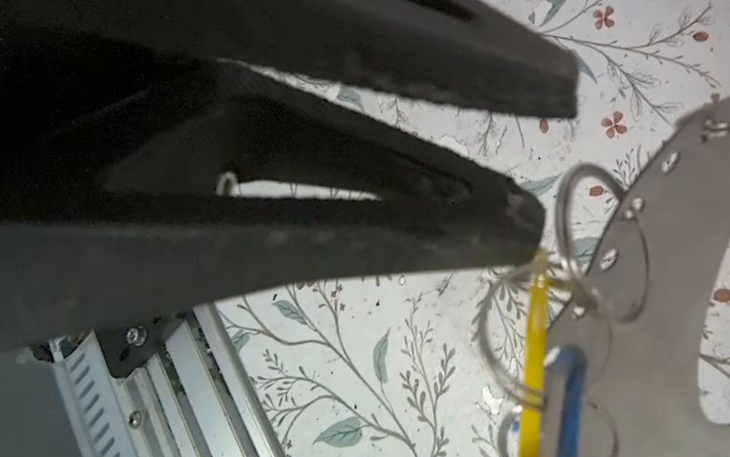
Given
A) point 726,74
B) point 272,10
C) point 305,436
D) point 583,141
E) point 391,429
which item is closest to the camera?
point 272,10

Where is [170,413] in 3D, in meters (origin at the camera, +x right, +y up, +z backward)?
(-0.116, -0.109, -0.466)

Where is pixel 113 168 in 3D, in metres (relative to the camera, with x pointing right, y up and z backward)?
(-0.034, 0.009, -0.102)

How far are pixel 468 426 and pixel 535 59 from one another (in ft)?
0.941

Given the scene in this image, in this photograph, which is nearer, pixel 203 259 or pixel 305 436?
pixel 203 259

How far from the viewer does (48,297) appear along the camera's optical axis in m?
0.094

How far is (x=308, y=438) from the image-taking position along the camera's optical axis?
400 mm

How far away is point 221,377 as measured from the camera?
45.3 centimetres

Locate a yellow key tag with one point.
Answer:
[533, 359]

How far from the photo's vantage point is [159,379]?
47.7 cm

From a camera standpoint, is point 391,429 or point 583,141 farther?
point 391,429

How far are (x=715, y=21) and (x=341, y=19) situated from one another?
29.4cm

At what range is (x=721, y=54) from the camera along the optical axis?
28.4 centimetres

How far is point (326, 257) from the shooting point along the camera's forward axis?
0.092 meters

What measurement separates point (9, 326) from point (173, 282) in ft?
0.065

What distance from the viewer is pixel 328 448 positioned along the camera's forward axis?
39.0 cm

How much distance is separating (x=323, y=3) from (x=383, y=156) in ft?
0.143

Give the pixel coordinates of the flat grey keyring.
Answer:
(718, 222)

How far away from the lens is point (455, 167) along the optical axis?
0.358ft
